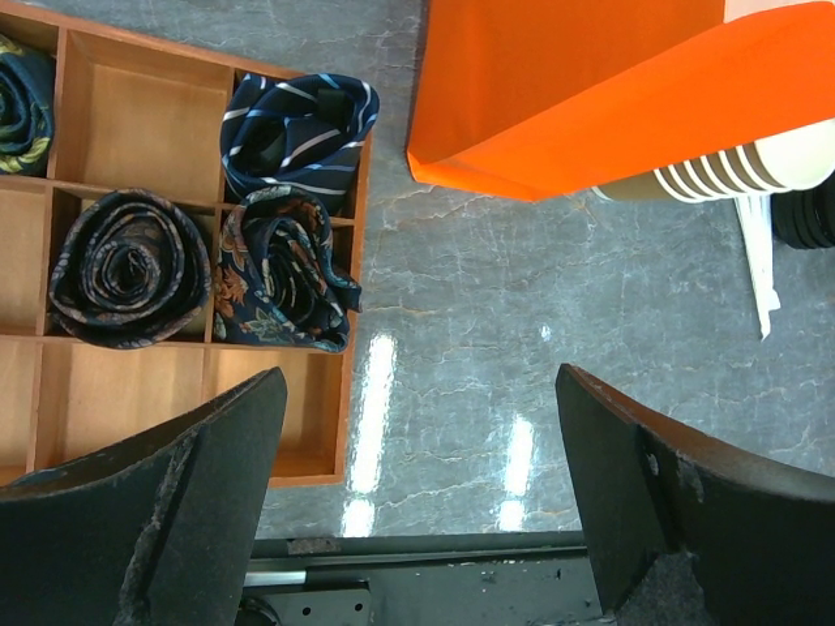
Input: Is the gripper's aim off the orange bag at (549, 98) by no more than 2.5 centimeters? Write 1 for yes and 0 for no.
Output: 0
